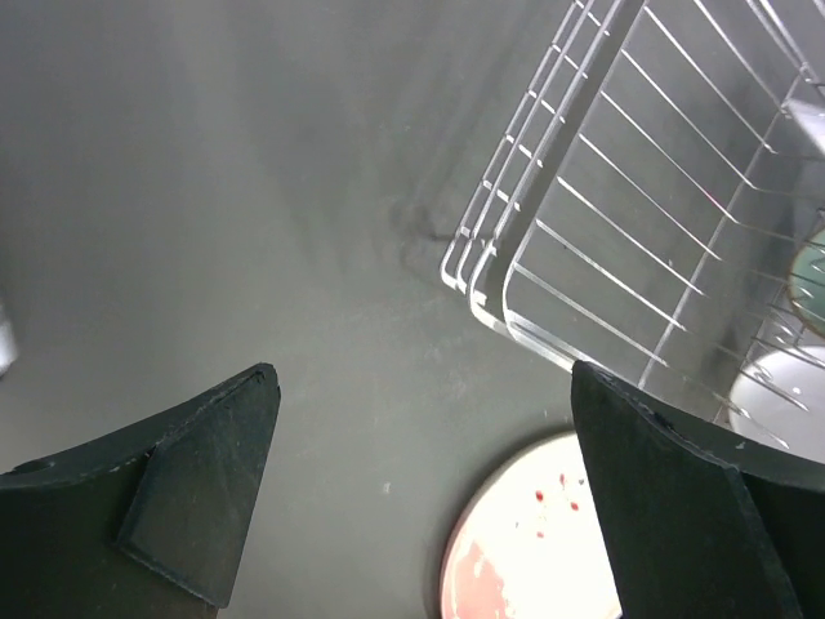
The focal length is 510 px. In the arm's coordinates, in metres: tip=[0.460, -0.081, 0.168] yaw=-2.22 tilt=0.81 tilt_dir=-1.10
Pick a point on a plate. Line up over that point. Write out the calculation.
Plate: at (542, 543)
Spot straight below the gripper: (315, 305)
Gap right in the image ≈ 0.172 m
Gap up in the image ≈ -0.202 m
Image right, in the arm's axes = (cos(yaw), sin(yaw)) = (cos(-2.22), sin(-2.22)) = (-0.605, -0.797)
Image up, in the arm's axes = (-sin(yaw), cos(yaw)) = (0.797, -0.605)
Move = gap right × image right + gap up × image up = 0.172 × (-0.605, -0.797) + (-0.202) × (0.797, -0.605) = (-0.265, -0.015) m
Goal = tip + move = (0.460, -0.081) + (-0.265, -0.015) = (0.195, -0.096) m
Length of the move = √((-0.265)² + (-0.015)²) = 0.265 m
Lined up before moving (within 0.02 m)? 0.265 ≥ 0.02, so no
